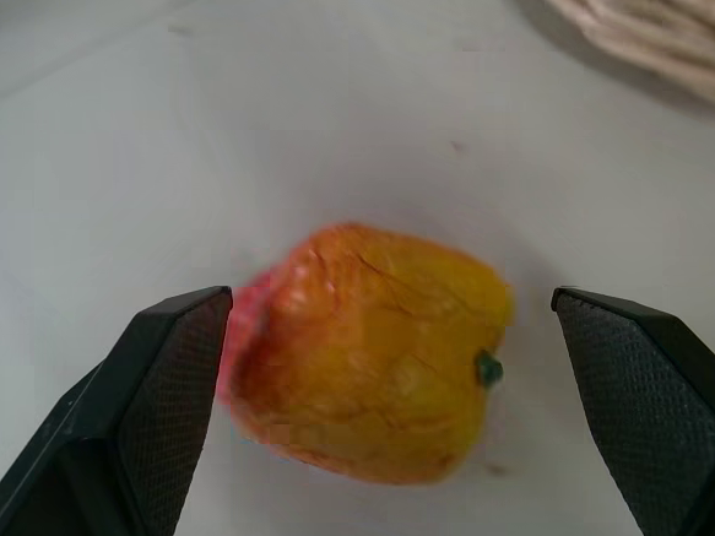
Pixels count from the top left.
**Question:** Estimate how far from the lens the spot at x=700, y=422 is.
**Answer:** 6.1 centimetres

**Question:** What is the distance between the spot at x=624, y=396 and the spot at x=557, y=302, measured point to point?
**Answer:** 3.1 centimetres

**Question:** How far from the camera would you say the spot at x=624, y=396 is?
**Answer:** 7.7 centimetres

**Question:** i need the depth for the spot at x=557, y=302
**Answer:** 10.5 centimetres

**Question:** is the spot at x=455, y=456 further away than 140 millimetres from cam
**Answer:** no

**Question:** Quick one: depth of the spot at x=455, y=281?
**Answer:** 9.5 centimetres

